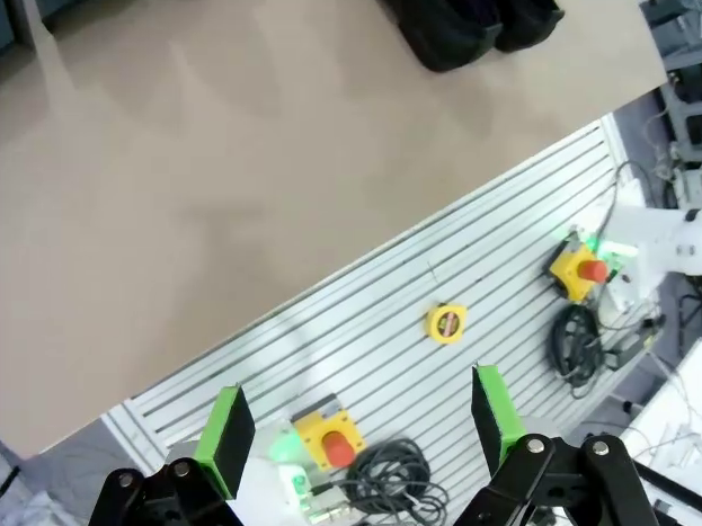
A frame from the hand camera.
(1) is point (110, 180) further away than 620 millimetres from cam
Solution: Nope
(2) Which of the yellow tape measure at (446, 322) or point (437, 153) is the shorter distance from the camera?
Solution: point (437, 153)
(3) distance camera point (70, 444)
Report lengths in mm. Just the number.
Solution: 1124
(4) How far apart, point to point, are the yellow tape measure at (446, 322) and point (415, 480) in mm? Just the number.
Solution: 275
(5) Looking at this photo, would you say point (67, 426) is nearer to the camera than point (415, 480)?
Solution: Yep
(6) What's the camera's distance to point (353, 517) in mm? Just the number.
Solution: 587
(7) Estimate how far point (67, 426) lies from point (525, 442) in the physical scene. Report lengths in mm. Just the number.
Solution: 449
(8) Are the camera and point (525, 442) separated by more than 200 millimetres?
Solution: Nope
